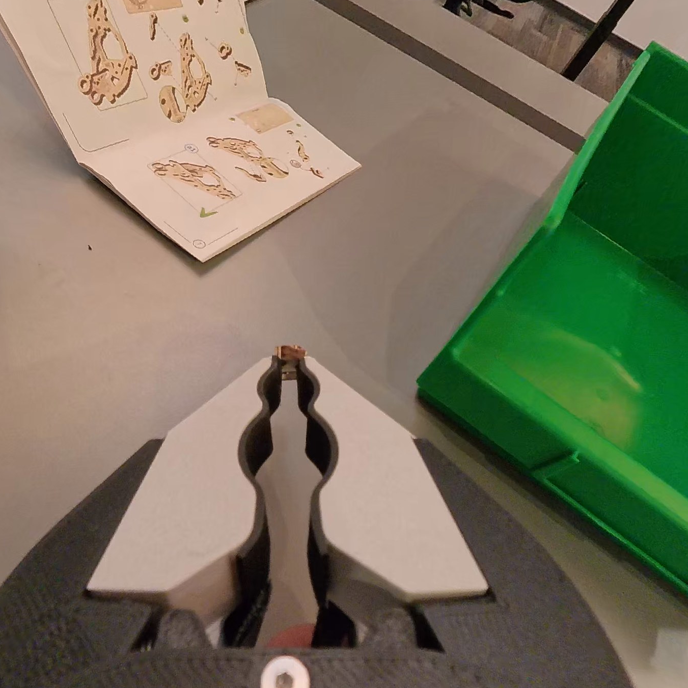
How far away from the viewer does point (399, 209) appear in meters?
0.308

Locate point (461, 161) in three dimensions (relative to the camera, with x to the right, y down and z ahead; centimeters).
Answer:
(9.3, -14.5, 38.0)

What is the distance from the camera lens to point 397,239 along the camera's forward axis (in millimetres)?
288

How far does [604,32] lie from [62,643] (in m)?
2.177

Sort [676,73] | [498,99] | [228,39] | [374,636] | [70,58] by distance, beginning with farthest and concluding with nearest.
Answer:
[498,99]
[676,73]
[228,39]
[70,58]
[374,636]

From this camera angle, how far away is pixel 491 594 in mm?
62

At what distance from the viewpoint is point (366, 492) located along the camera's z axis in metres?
0.079

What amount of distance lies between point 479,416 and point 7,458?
183 mm

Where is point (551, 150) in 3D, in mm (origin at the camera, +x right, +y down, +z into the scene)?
(193, -178, 456)

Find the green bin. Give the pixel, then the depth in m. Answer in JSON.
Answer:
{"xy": [648, 360], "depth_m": 0.305}

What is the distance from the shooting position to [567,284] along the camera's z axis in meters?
0.323

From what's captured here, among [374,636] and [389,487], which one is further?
[389,487]

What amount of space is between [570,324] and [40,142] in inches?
13.27

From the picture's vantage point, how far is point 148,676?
0.137 ft

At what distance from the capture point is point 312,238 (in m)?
0.258

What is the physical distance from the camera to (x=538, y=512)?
0.202 meters

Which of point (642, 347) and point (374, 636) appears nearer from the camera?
point (374, 636)

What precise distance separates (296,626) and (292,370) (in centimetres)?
9.1
